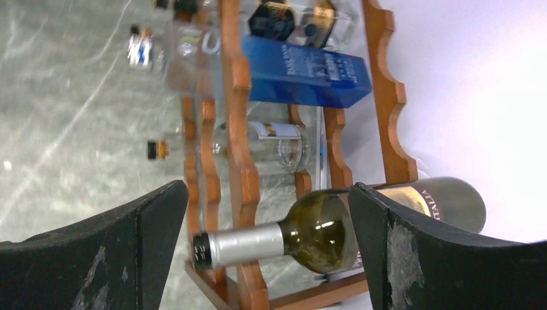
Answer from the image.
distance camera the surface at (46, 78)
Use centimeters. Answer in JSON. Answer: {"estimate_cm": 38.8}
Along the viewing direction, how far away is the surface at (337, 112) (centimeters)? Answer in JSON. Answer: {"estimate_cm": 43.1}
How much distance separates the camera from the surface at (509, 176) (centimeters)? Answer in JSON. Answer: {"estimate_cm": 32.9}
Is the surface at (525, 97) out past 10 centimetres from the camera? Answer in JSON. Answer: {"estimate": true}
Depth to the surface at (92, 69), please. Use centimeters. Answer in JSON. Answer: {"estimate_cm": 41.6}
